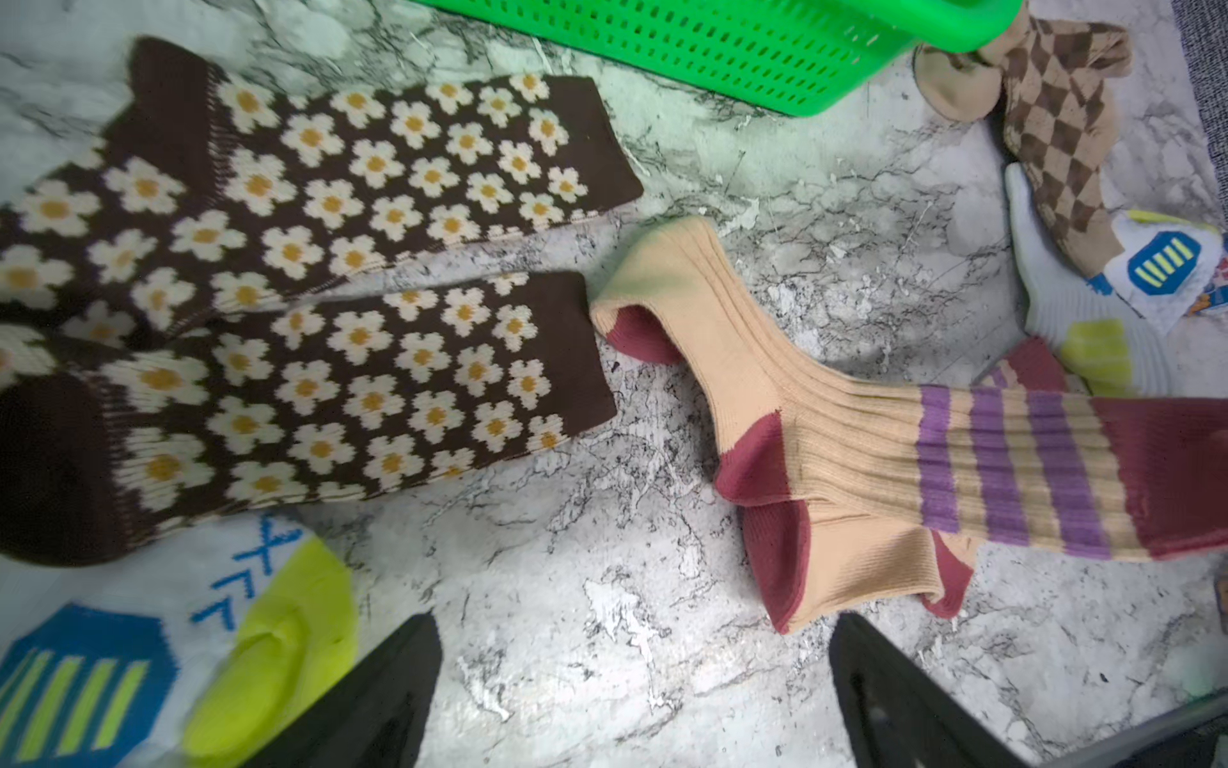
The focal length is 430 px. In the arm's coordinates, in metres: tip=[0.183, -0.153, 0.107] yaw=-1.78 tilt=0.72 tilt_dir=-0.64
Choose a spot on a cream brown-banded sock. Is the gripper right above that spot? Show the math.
Cream brown-banded sock: at (1068, 473)
Going straight down, the gripper lands at: (551, 555)
Gap right in the image ≈ 0.202 m
Gap up in the image ≈ 0.032 m
Image right, in the arm's axes = (cos(yaw), sin(yaw)) = (cos(-1.78), sin(-1.78)) = (-0.208, -0.978)
Image up, in the arm's axes = (-sin(yaw), cos(yaw)) = (0.978, -0.208)
Move = gap right × image right + gap up × image up = 0.202 × (-0.208, -0.978) + 0.032 × (0.978, -0.208) = (-0.011, -0.204) m
Target = tip + move = (0.183, -0.153) + (-0.011, -0.204) = (0.172, -0.357) m
Length of the move = √((-0.011)² + (-0.204)²) = 0.204 m
Lined up (within 0.02 m)? 0.204 ≥ 0.02, so no
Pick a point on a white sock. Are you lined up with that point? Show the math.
White sock: at (1110, 347)
Going straight down, the gripper lands at: (551, 555)
Gap right in the image ≈ 0.383 m
Gap up in the image ≈ 0.112 m
Image right, in the arm's axes = (cos(yaw), sin(yaw)) = (cos(-1.78), sin(-1.78)) = (-0.208, -0.978)
Image up, in the arm's axes = (-sin(yaw), cos(yaw)) = (0.978, -0.208)
Move = gap right × image right + gap up × image up = 0.383 × (-0.208, -0.978) + 0.112 × (0.978, -0.208) = (0.030, -0.398) m
Target = tip + move = (0.183, -0.153) + (0.030, -0.398) = (0.213, -0.551) m
Length of the move = √(0.030² + (-0.398)²) = 0.399 m
Lined up (within 0.02 m)? 0.399 ≥ 0.02, so no
